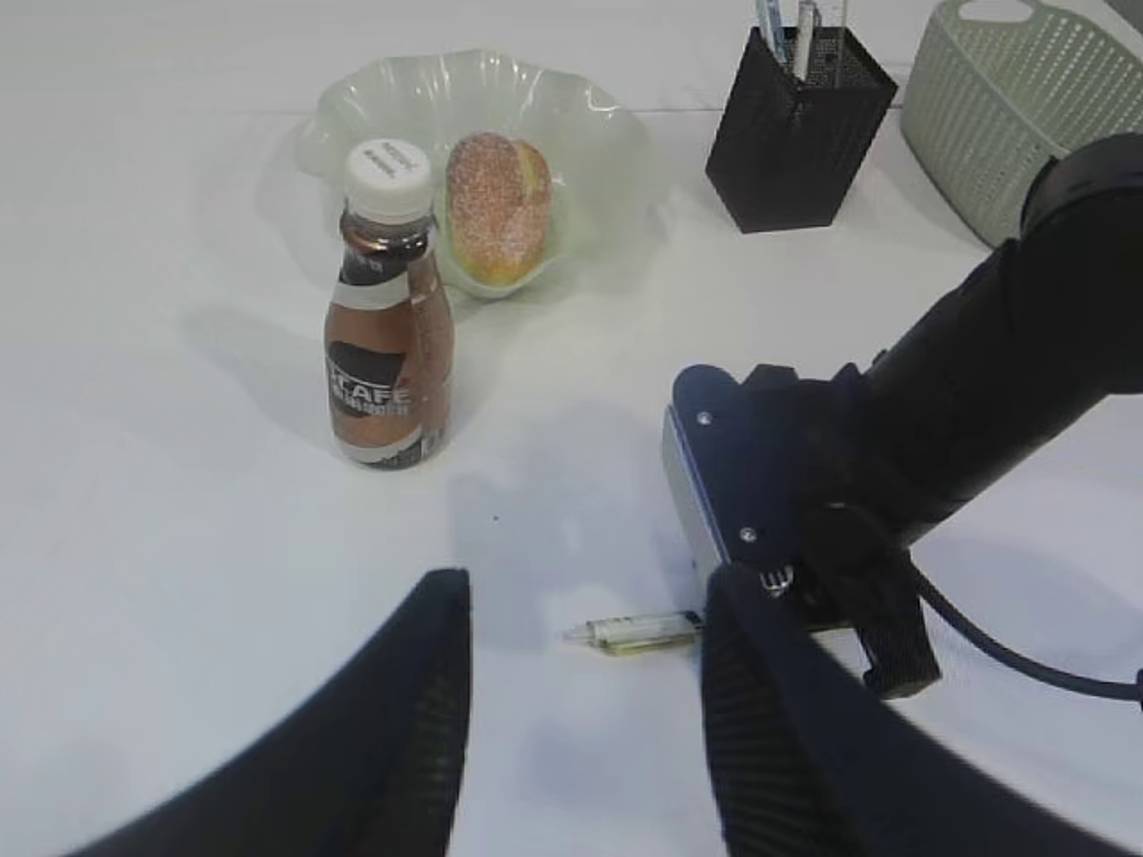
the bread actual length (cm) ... 8.9
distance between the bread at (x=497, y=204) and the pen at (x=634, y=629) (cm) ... 24.4
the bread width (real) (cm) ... 6.1
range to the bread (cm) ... 49.3
